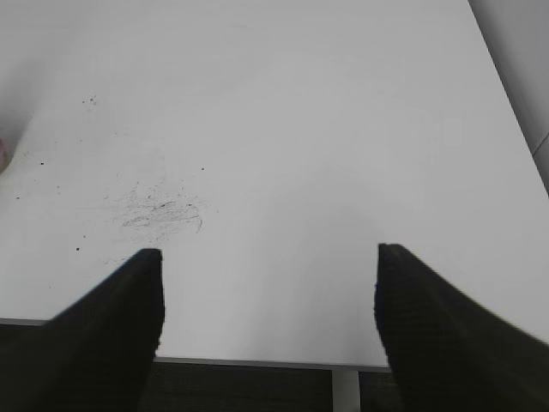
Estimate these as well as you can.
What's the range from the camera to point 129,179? 0.429m
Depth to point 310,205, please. 0.412m
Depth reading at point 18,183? 0.426m
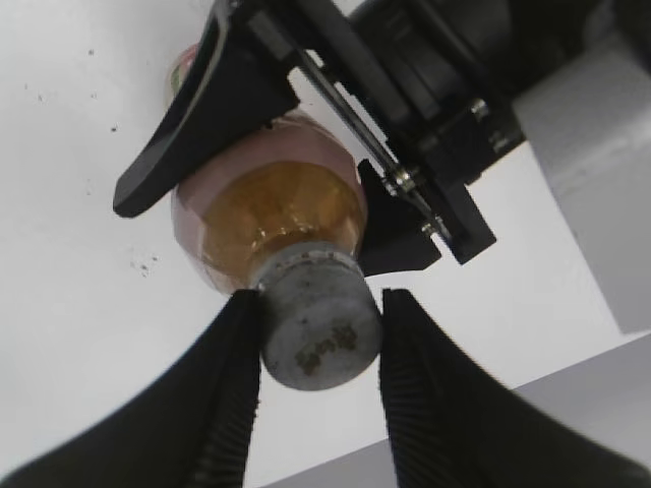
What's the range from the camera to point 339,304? 0.105m
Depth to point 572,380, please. 0.532m
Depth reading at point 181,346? 0.373m
